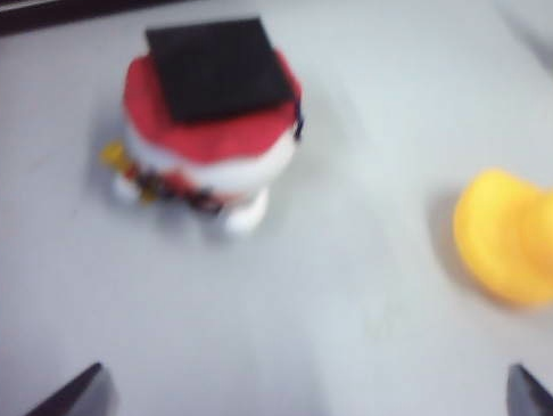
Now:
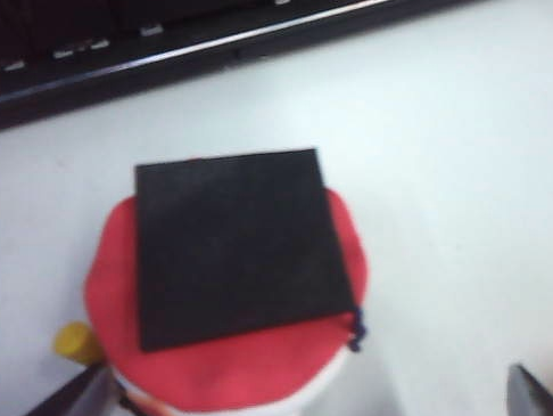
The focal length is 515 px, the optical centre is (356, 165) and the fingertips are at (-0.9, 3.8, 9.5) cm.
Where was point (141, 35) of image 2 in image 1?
out of view
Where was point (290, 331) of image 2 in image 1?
[259, 118]
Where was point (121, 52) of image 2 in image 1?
out of view
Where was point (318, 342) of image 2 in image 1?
[275, 125]
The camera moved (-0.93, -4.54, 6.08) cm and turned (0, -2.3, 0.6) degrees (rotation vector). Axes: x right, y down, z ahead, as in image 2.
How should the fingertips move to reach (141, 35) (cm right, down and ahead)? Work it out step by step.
Match in image 1: out of view, so can't triangulate
Depth ≈ 16.1 cm
Right of the camera = (x - centre x) * depth / focal length = (141 - 356) * 16.1 / 515 = -6.7 cm
Down from the camera = (y - centre y) * depth / focal length = (35 - 165) * 16.1 / 515 = -4.1 cm
Offset = (right, down, depth) - fingertips = (-6.7, -4.1, 16.1) - (-0.9, 3.8, 9.5) = (-5.8, -7.9, 6.6) cm
Between the fingers? no
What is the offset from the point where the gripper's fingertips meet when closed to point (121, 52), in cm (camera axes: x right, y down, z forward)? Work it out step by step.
Match in image 1: out of view, so can't triangulate
Depth ≈ 15.7 cm
Right of the camera = (x - centre x) * depth / focal length = (121 - 356) * 15.7 / 515 = -7.2 cm
Down from the camera = (y - centre y) * depth / focal length = (52 - 165) * 15.7 / 515 = -3.4 cm
Offset = (right, down, depth) - fingertips = (-7.2, -3.4, 15.7) - (-0.9, 3.8, 9.5) = (-6.3, -7.2, 6.2) cm
Between the fingers? no
